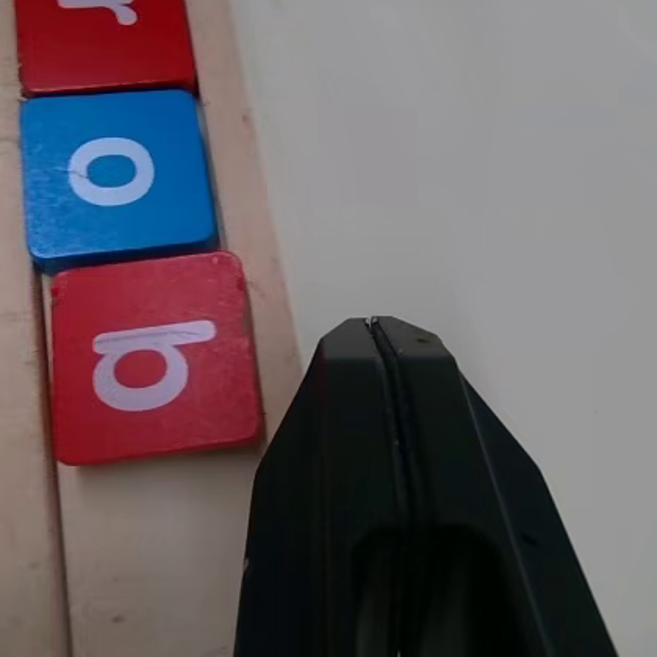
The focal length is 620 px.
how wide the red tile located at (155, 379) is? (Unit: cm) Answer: 3.1 cm
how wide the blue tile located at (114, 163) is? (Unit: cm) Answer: 3.0 cm
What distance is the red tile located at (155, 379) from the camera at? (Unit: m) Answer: 0.096 m
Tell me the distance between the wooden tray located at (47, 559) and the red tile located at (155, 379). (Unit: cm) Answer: 3.0 cm
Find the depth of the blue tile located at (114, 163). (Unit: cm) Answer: 10.6 cm
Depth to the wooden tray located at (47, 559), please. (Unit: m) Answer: 0.090 m
